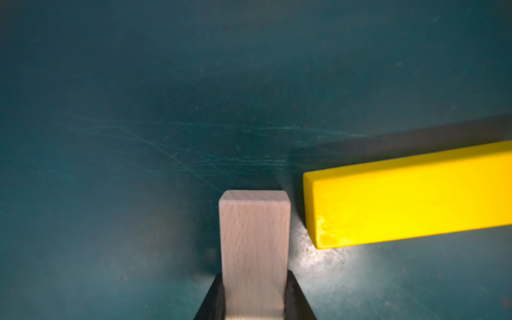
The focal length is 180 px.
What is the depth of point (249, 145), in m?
0.079
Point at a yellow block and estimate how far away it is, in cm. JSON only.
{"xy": [445, 191], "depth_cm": 7.2}
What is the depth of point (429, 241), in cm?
8.6
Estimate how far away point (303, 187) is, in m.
0.083
